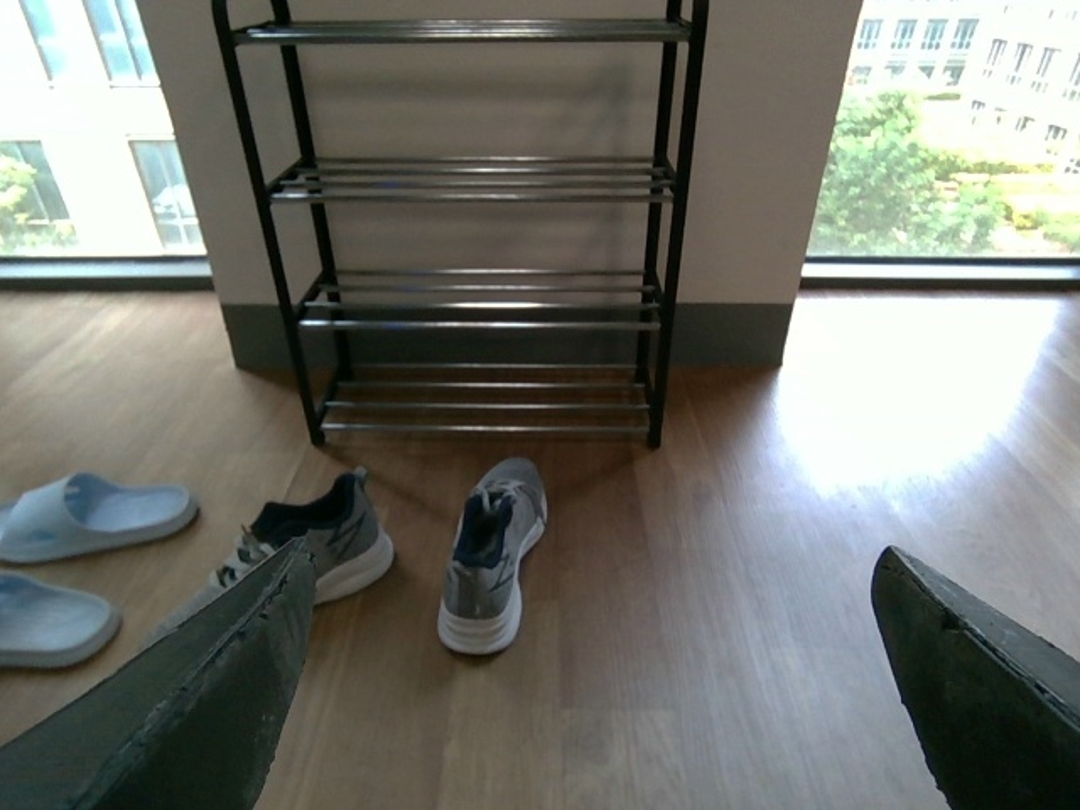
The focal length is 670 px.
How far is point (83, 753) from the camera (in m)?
0.060
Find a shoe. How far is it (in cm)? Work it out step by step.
Position in the image: (503, 518)
Endpoints: (455, 545), (518, 562)
Apparent size = √((518 - 455)² + (562 - 545)²) = 65 px
Physical size ≈ 6.9 cm
Distance from the camera = focal length × physical size / apparent size = 670 × 6.9 / 65 = 71.1 cm
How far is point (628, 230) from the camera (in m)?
1.051
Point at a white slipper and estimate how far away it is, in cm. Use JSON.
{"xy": [80, 513], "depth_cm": 82.5}
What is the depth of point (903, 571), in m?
0.093
